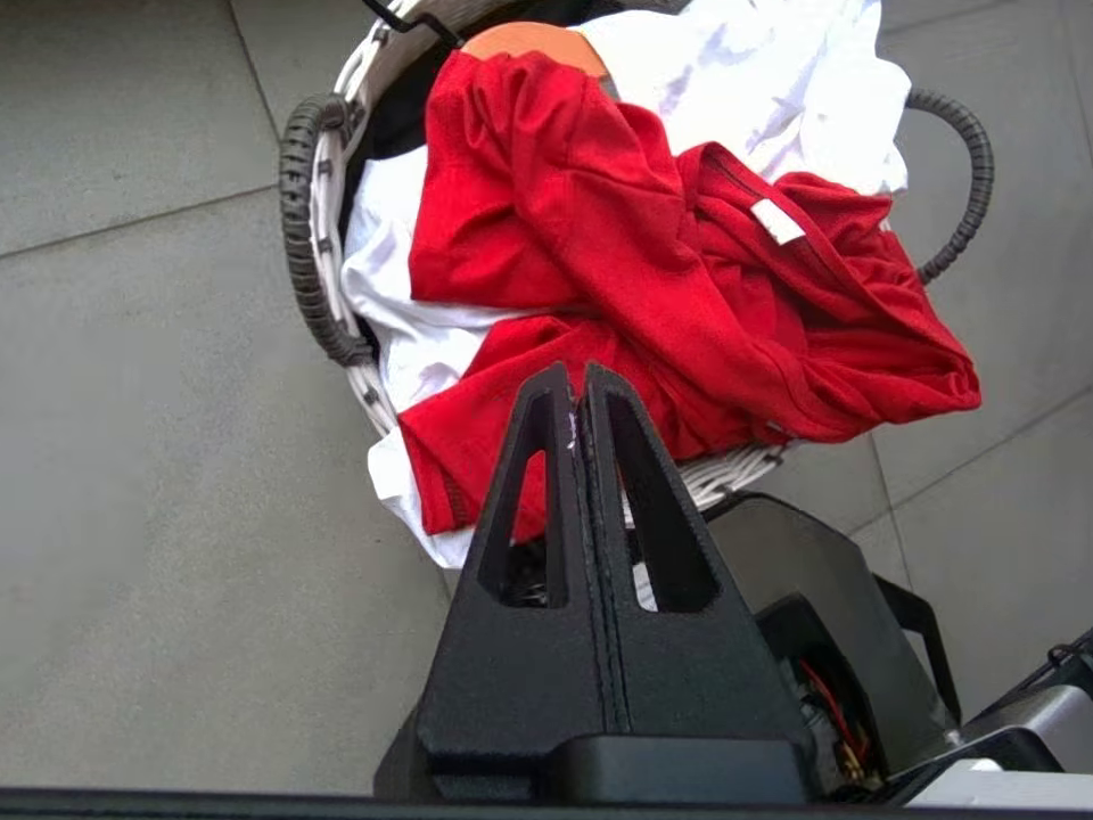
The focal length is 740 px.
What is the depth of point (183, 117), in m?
0.658
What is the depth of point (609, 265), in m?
0.374
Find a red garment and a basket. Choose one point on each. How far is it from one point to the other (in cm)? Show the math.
Red garment: pixel (778, 343), depth ≈ 42.4 cm
Basket: pixel (394, 52), depth ≈ 39.6 cm
Difference in the image plane ≈ 26.5 cm
Depth difference = 42.4 - 39.6 = 2.8 cm
Straight-line distance = √(difference in the image plane² + depth difference²) = √(26.5² + 2.8²) = 26.6 cm
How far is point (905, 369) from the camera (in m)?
0.441
